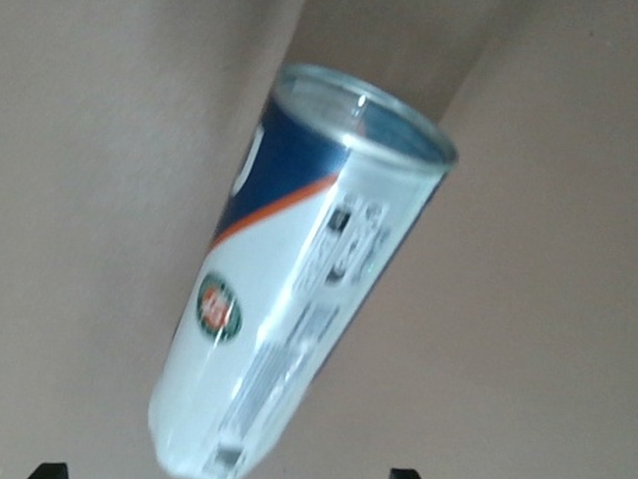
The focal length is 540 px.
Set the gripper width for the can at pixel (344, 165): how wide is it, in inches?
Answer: ~2.6 in
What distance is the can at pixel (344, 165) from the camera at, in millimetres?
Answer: ~178 mm
